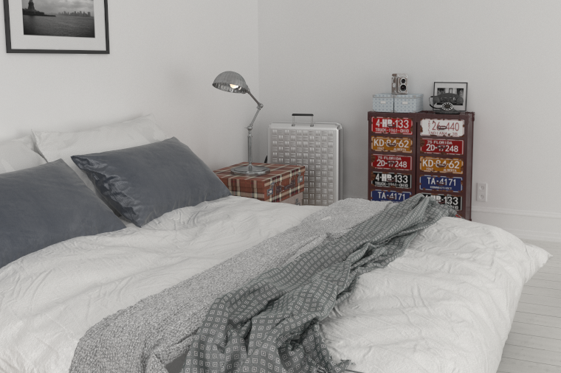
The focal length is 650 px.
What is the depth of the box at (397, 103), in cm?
497.3
